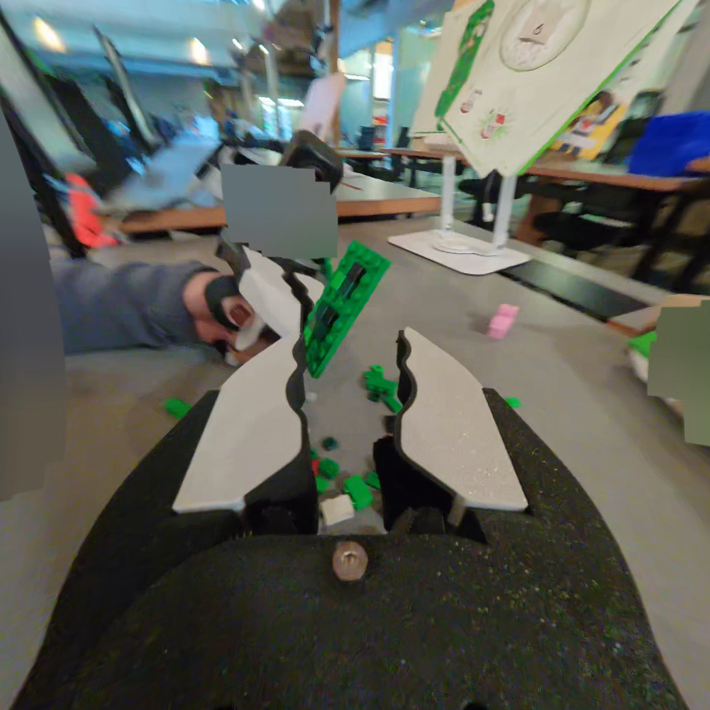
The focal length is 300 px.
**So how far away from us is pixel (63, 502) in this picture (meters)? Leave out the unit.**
0.172

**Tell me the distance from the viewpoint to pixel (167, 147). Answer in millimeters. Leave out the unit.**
1697

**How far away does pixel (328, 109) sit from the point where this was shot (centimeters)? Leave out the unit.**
93.5

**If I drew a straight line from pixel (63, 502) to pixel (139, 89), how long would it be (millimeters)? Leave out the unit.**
6267

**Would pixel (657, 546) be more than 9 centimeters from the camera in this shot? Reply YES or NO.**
YES

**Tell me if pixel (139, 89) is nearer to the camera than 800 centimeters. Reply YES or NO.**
YES

